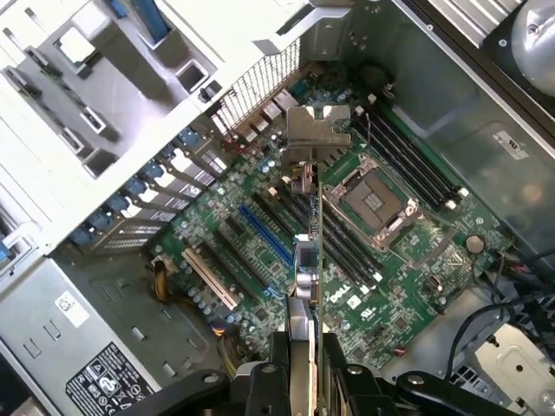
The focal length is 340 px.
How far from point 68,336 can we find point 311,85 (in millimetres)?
350

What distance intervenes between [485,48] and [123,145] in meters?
0.474

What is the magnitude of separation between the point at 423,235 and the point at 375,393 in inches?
13.06

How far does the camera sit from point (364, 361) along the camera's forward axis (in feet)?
1.233

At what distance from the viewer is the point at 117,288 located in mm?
300

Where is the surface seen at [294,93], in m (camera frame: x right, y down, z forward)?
(0.020, -0.139, 0.397)

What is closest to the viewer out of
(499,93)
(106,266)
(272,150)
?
(499,93)

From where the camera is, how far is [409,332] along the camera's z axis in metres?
0.377

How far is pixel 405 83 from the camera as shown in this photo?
346mm

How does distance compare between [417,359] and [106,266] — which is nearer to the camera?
[106,266]

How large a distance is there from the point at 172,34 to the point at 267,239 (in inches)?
10.41

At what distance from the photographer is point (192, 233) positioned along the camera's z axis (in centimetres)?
40.2

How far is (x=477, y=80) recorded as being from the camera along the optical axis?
0.806ft

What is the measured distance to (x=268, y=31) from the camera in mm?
273

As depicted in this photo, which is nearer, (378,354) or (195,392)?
(195,392)

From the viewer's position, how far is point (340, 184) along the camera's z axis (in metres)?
0.391

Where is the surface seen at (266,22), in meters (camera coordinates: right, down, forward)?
(-0.013, -0.247, 0.443)
